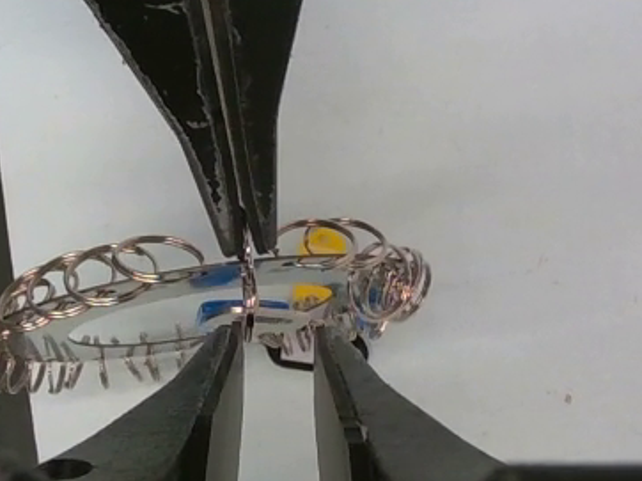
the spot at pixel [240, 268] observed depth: 16.8 cm
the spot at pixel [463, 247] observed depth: 35.4 cm
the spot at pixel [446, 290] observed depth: 34.5 cm
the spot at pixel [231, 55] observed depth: 12.0 cm
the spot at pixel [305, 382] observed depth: 31.8 cm
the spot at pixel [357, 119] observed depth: 36.3 cm
